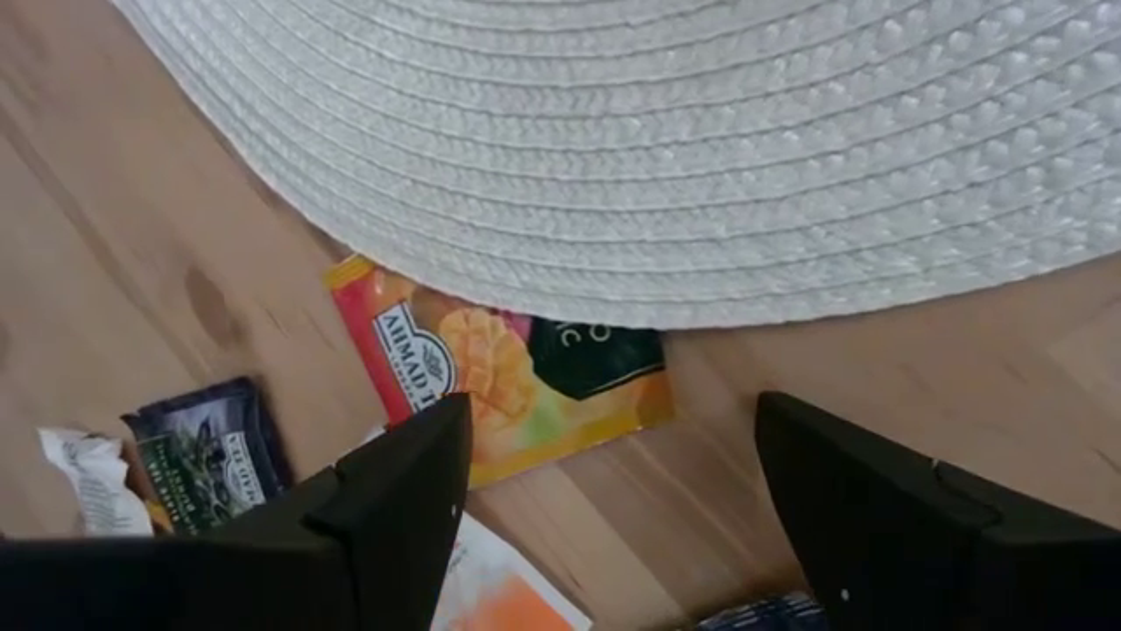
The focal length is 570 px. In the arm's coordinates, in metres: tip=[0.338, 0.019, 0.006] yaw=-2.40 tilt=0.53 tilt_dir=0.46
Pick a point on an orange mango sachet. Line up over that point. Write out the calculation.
Orange mango sachet: at (482, 377)
Going straight down, the gripper lands at: (656, 390)
Offset right in the picture ~ -0.044 m
Offset up in the picture ~ -0.003 m
Picture right, in the arm's axes = (cos(yaw), sin(yaw)) = (cos(-2.40), sin(-2.40)) = (-0.737, -0.675)
Picture up, in the arm's axes = (-sin(yaw), cos(yaw)) = (0.675, -0.737)
Move = offset right * picture right + offset up * picture up = -0.044 * (-0.737, -0.675) + (-0.003) * (0.675, -0.737) = (0.030, 0.032) m
Target = tip + move = (0.338, 0.019) + (0.030, 0.032) = (0.368, 0.051) m
Distance to move = sqrt(0.030**2 + 0.032**2) = 0.044 m
Lined up before the move (within 0.02 m)? 0.044 >= 0.02, so no
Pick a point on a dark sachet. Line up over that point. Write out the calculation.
Dark sachet: at (207, 453)
Going straight down, the gripper lands at: (656, 390)
Offset right in the picture ~ -0.158 m
Offset up in the picture ~ -0.047 m
Picture right, in the arm's axes = (cos(yaw), sin(yaw)) = (cos(-2.40), sin(-2.40)) = (-0.737, -0.675)
Picture up, in the arm's axes = (-sin(yaw), cos(yaw)) = (0.675, -0.737)
Move = offset right * picture right + offset up * picture up = -0.158 * (-0.737, -0.675) + (-0.047) * (0.675, -0.737) = (0.085, 0.141) m
Target = tip + move = (0.338, 0.019) + (0.085, 0.141) = (0.423, 0.160) m
Distance to move = sqrt(0.085**2 + 0.141**2) = 0.165 m
Lined up before the move (within 0.02 m)? 0.165 >= 0.02, so no
